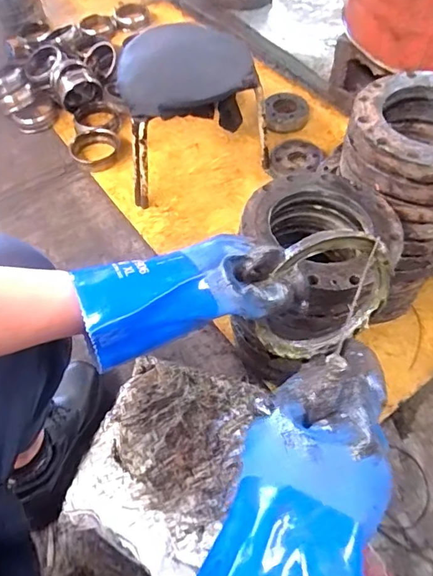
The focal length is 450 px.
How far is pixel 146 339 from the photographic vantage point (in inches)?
15.82

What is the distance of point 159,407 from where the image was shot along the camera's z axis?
2.615 feet

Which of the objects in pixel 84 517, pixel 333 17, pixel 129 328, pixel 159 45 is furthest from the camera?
pixel 333 17

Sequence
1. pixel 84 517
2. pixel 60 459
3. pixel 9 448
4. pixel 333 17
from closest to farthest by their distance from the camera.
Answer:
pixel 9 448 → pixel 84 517 → pixel 60 459 → pixel 333 17

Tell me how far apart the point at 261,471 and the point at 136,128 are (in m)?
0.783

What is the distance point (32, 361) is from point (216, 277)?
0.214 meters

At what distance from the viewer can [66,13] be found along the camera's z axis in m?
1.528

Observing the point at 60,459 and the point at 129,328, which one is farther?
the point at 60,459

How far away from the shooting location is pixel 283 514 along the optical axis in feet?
0.862

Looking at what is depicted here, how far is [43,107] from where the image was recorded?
1233 mm

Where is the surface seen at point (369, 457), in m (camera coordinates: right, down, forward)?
(0.082, 0.092, 0.275)

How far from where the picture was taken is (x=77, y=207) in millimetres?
1077

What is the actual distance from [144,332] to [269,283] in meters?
0.131

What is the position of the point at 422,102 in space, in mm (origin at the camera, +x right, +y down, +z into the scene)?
(298, -273, 669)

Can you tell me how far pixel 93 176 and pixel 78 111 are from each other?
0.251 meters

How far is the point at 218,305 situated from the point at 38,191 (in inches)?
34.48

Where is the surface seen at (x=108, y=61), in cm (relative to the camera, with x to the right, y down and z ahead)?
(-33.3, -69.9, 129.2)

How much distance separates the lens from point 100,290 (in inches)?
15.08

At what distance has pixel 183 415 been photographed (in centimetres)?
80.6

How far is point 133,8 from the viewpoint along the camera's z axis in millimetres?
1470

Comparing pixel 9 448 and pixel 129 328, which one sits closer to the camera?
pixel 129 328

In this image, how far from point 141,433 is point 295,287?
1.453ft

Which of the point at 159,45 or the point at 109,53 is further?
the point at 109,53
